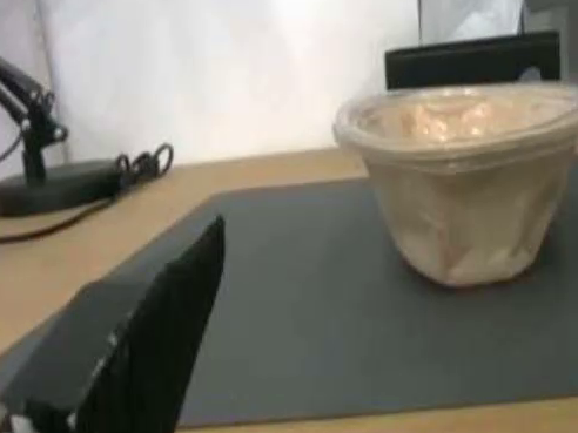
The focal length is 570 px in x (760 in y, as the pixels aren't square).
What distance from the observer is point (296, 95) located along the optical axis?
2.741 feet

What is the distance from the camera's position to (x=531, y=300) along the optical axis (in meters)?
0.266

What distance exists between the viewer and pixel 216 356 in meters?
0.283

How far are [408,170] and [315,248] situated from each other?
0.506 ft

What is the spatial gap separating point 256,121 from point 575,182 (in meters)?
0.505

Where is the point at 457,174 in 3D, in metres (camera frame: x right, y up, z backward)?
(0.072, 0.014, -0.237)

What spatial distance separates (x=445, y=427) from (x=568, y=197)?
26.5cm

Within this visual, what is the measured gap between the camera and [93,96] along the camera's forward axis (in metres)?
0.911

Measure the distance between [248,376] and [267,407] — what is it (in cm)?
2.6

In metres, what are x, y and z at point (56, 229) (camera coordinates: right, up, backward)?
(-0.213, -0.010, -0.587)

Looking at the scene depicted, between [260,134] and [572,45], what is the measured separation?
7.189 feet

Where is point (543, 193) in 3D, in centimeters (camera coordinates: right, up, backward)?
(12.4, 0.9, -26.3)

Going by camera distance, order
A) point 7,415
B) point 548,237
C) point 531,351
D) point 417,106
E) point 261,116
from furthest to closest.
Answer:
point 261,116
point 417,106
point 548,237
point 531,351
point 7,415

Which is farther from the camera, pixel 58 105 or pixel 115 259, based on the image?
pixel 58 105

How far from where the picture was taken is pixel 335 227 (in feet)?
1.438

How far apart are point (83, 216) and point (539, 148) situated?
19.88 inches

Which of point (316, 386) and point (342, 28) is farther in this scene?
point (342, 28)

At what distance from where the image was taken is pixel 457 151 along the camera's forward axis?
0.771 feet

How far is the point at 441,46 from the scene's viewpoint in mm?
647

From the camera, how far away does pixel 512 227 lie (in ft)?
0.880

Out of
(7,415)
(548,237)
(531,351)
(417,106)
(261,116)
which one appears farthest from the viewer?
(261,116)

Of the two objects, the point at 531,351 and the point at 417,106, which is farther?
the point at 417,106

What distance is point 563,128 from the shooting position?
234 mm
